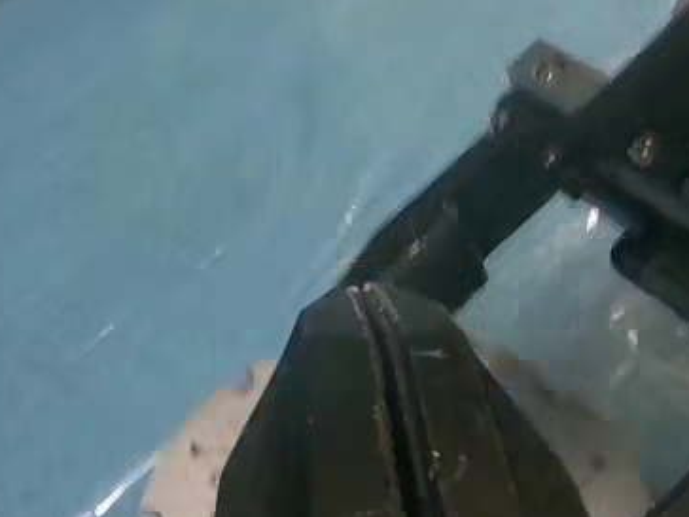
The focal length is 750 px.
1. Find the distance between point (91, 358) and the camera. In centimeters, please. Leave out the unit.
20.7
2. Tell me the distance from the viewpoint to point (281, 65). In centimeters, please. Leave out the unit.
29.9
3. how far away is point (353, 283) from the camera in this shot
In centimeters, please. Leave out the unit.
14.6
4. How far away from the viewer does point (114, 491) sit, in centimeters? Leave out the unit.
18.0
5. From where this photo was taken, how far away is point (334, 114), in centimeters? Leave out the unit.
27.5
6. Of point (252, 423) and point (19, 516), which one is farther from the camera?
point (19, 516)
